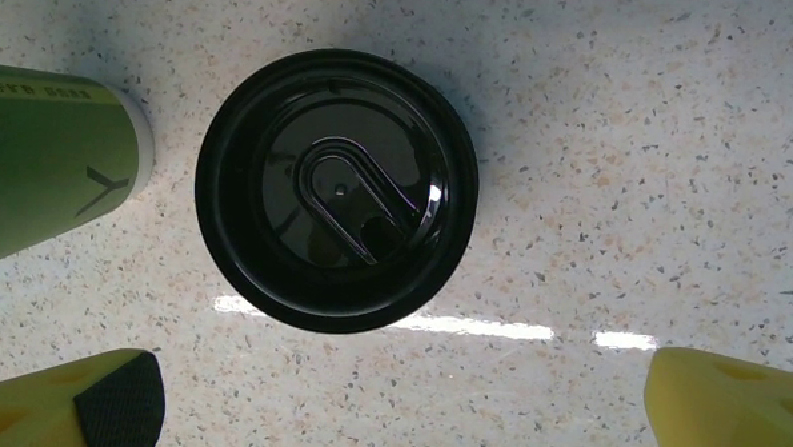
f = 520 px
(1) To make space for a caption beside the cup, away from the lid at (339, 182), should the image be padded on the right or left edge?
1. right 2. left
Solution: 2
(2) Relative to the cup, is a rightward gripper move in the camera view a move toward or away from it?
1. toward 2. away from
Solution: 2
